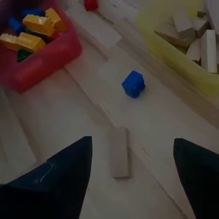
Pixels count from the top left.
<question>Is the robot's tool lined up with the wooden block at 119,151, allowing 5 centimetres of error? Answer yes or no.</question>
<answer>No</answer>
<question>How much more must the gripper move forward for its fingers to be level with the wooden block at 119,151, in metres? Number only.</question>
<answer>0.158</answer>
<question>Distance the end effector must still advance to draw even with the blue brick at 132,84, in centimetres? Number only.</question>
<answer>21.5</answer>
